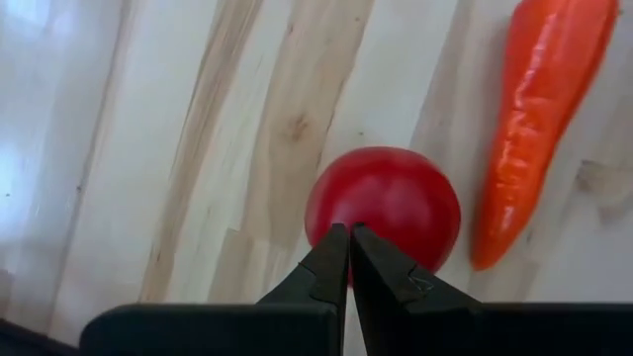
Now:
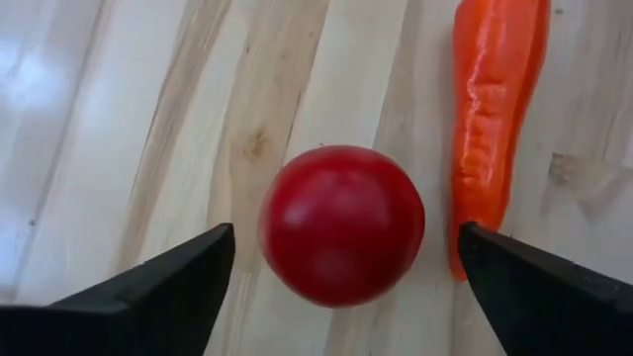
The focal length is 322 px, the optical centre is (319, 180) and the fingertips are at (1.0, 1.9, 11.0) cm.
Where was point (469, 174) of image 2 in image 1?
[504, 181]
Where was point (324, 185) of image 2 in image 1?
[372, 188]
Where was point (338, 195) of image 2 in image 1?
[385, 199]
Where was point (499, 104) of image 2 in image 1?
[545, 118]
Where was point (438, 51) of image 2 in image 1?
[487, 48]
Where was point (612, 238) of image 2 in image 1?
[622, 244]
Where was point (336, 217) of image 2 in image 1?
[383, 219]
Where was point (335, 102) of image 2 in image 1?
[378, 93]
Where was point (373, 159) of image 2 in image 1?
[417, 165]
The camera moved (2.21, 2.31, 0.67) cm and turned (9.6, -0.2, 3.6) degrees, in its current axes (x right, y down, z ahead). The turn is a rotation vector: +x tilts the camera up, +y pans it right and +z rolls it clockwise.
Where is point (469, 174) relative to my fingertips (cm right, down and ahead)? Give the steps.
In image 1: (504, 181)
Lens distortion: small
Without the rotation = (504, 181) rotated by (-9.6, 0.2, -3.6) degrees = (509, 224)
Parallax in y = 224 − 174 = 50 px
Pixels from centre = 224 − 180 = 44 px
Depth = (focal length × move down − pixels from centre × move ahead) / parallax = (322 × 2.31 − 44 × 0.67) / 50 = (743.82 − 29.48) / 50 = 714.34 / 50 = 14.3 cm
Right of the camera = (x − centre x) × depth / focal length = (469 − 319) × 14.3 / 322 = 6.7 cm
Down from the camera = (y − centre y) × depth / focal length = (174 − 180) × 14.3 / 322 = -0.3 cm
From the fingertips = (right, down, depth) − fingertips = (6.7, -0.3, 14.3) − (1.0, 1.9, 11.0) = (5.7, -2.2, 3.3) cm
Is that point where the fingertips would close? no
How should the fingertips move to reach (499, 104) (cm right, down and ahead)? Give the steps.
In image 1: (545, 118)
Lens distortion: small
Without the rotation = (545, 118) rotated by (-9.6, 0.2, -3.6) degrees = (539, 159)
Parallax in y = 159 − 104 = 55 px
Pixels from centre = 159 − 180 = -21 px
Depth = (focal length × move down − pixels from centre × move ahead) / parallax = (322 × 2.31 − (-21) × 0.67) / 55 = (743.82 − (-14.07)) / 55 = 757.89 / 55 = 13.8 cm
Right of the camera = (x − centre x) × depth / focal length = (499 − 319) × 13.8 / 322 = 7.7 cm
Down from the camera = (y − centre y) × depth / focal length = (104 − 180) × 13.8 / 322 = -3.3 cm
From the fingertips = (right, down, depth) − fingertips = (7.7, -3.3, 13.8) − (1.0, 1.9, 11.0) = (6.7, -5.2, 2.8) cm
Is that point where the fingertips would close? no
